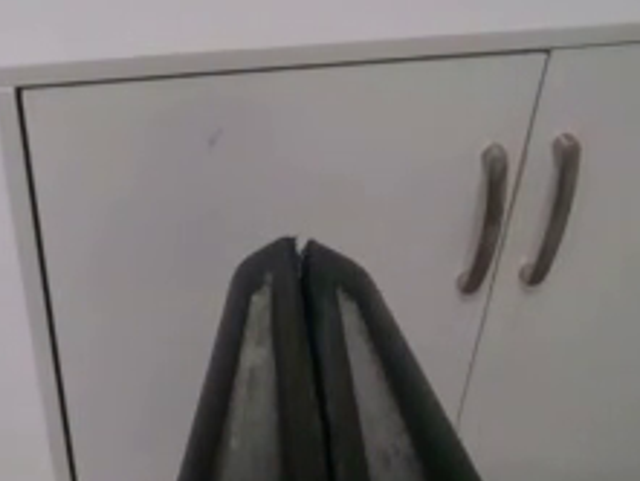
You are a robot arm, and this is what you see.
What's the distance to the surface at column 635, row 42 from the camera position (centimetres)? Format: JSON
=> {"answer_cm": 51.1}
From this vantage point, how far off is the surface at column 453, row 137 (centimetres)? Format: JSON
=> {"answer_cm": 51.1}
Need depth of the surface at column 62, row 430 from the camera. (Unit: centimetres) Format: JSON
=> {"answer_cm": 53.2}
Range to the surface at column 143, row 47 (centimetres)? Format: JSON
=> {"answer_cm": 43.9}
